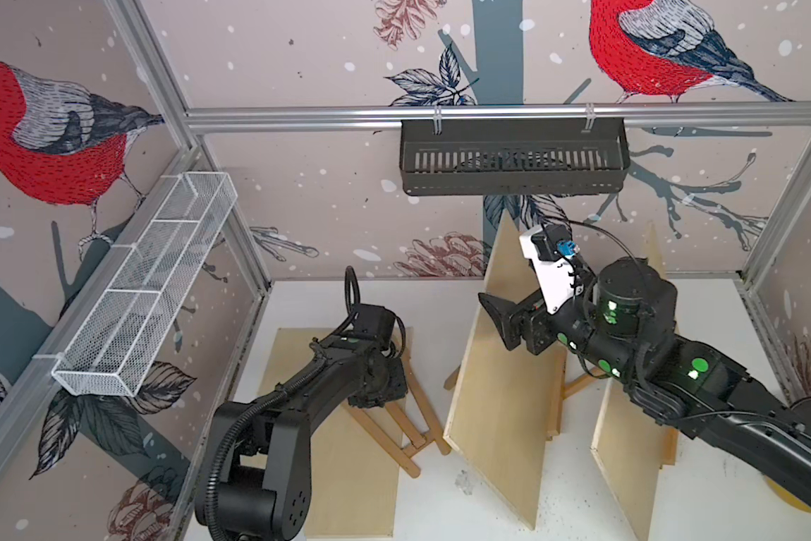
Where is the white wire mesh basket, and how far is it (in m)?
(115, 345), 0.720 m
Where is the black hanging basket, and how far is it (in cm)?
(434, 161), 94.9 cm
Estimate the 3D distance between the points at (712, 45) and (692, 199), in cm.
32.1
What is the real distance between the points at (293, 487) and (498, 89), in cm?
77.0
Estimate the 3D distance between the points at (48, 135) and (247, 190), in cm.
40.0
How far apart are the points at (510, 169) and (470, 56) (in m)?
0.235
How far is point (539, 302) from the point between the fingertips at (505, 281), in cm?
10.1
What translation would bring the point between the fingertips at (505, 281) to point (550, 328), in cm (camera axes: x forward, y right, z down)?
-7.6, 4.7, 5.9
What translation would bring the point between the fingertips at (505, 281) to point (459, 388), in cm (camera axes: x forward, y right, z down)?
1.2, -5.9, 13.9
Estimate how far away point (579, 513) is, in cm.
88.0
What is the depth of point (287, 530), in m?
0.498
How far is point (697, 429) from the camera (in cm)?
47.5
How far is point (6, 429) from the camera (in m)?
0.576
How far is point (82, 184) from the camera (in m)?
0.744
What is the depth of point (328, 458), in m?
0.937
